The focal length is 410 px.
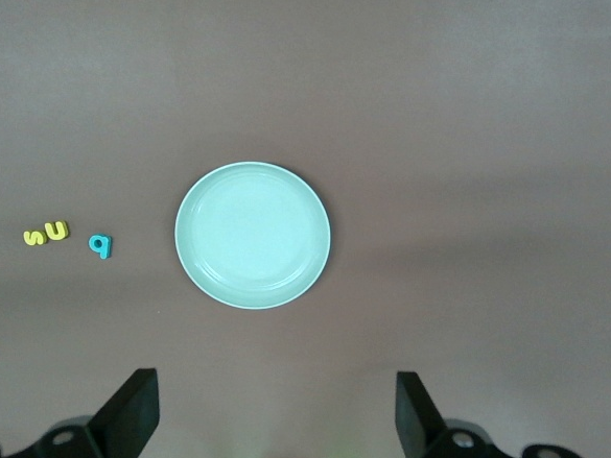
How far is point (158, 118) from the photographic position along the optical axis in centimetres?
49.3

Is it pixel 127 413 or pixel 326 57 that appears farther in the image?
pixel 326 57

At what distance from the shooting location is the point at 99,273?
1.811 ft

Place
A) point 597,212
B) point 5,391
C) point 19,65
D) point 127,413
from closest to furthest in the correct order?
point 127,413, point 19,65, point 597,212, point 5,391

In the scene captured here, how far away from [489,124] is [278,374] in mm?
455

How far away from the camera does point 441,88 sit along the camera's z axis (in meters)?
0.490

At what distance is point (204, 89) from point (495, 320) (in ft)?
1.682

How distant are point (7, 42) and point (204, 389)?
1.702ft

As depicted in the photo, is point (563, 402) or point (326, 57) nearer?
point (326, 57)

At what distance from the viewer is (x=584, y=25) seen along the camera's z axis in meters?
0.473

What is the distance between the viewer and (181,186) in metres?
0.519

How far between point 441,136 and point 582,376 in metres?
0.451

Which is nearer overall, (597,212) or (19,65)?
(19,65)

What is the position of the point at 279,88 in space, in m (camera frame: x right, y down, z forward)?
(-0.031, -0.169, 0.487)

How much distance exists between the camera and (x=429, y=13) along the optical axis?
0.465 meters

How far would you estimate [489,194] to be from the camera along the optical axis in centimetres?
53.1

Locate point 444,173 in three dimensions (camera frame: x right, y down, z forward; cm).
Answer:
(18.0, -7.2, 52.2)

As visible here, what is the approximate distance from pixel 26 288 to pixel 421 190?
1.821ft

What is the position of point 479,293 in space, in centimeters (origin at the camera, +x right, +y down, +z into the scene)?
(25.0, 9.3, 57.5)

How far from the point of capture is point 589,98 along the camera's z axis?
498mm

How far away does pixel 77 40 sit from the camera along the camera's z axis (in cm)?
46.6

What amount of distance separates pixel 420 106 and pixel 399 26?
95 millimetres

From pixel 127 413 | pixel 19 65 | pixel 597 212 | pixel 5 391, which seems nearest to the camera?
pixel 127 413
